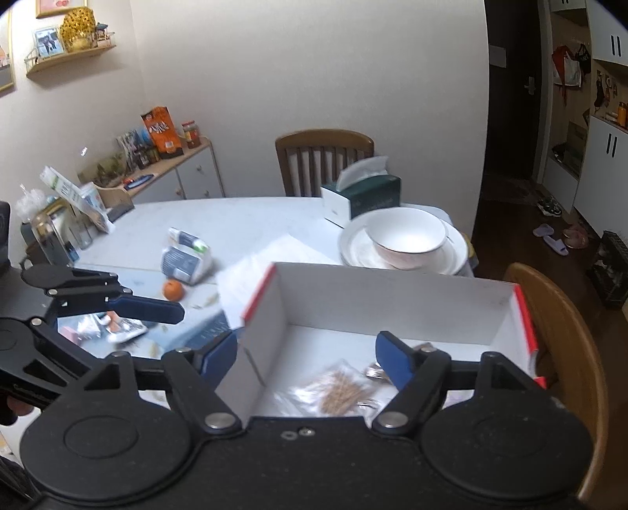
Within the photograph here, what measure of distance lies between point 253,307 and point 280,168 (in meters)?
1.140

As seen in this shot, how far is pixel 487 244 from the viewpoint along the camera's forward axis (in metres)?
1.644

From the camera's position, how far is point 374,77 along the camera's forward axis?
38.39 inches

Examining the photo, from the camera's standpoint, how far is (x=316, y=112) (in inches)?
44.52

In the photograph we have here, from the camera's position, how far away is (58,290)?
6.12 inches

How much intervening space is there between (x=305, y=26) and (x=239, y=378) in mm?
1257

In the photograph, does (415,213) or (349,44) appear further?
(349,44)

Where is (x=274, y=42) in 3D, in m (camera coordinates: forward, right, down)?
(0.955, -0.144, -0.951)

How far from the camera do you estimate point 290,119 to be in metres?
1.178

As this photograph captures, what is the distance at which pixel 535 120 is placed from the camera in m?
1.890

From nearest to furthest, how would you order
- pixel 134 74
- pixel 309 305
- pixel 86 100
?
pixel 309 305, pixel 86 100, pixel 134 74

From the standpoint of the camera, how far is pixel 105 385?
6.5cm

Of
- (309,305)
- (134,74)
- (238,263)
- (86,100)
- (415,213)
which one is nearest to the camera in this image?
(309,305)

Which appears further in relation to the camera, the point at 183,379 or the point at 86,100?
the point at 86,100

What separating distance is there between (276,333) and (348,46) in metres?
1.135

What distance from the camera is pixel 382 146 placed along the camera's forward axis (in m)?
1.161

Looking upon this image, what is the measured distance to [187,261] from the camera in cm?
49.1

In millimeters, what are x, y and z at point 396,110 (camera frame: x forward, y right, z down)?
(1043, 364, -652)

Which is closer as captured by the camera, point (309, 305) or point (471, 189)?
point (309, 305)

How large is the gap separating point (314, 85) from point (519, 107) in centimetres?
224.5

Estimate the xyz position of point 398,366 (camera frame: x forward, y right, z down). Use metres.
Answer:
(0.113, 0.038, 0.041)

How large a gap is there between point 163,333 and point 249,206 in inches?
15.66

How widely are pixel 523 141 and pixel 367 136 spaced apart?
7.312 ft
